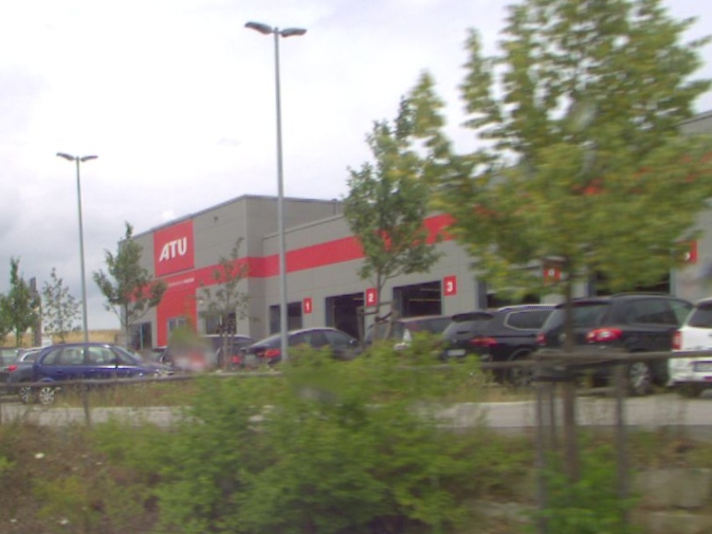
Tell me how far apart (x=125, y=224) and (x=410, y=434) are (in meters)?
21.2

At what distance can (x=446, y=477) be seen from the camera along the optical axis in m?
9.53

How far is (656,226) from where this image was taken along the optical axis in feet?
21.9

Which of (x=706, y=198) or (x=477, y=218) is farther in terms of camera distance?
(x=477, y=218)

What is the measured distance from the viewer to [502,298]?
26.1 ft

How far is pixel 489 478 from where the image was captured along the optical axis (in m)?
9.76

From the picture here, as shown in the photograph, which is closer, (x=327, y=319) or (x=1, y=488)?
(x=1, y=488)

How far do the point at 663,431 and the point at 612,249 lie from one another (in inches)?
119

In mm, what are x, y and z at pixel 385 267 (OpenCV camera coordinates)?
(519, 32, 18496)

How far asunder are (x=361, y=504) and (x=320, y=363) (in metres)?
1.73

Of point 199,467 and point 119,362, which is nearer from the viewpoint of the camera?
point 199,467

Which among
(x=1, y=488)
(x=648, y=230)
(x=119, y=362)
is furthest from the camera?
(x=119, y=362)

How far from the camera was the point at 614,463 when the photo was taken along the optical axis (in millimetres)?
9477

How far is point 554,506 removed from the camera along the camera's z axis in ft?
28.2

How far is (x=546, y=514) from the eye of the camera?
8.05 m

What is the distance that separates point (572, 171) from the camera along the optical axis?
712cm

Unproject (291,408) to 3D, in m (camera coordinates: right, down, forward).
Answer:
(-0.60, 1.26, 8.63)

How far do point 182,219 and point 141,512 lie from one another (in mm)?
45576

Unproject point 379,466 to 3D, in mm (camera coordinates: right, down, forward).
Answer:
(229, 1877, 9179)

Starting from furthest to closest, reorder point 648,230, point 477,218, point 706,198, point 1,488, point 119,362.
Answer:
1. point 119,362
2. point 1,488
3. point 477,218
4. point 706,198
5. point 648,230

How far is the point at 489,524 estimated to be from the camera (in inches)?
366

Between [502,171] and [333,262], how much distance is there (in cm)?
3535

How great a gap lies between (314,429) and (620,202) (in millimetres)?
3154
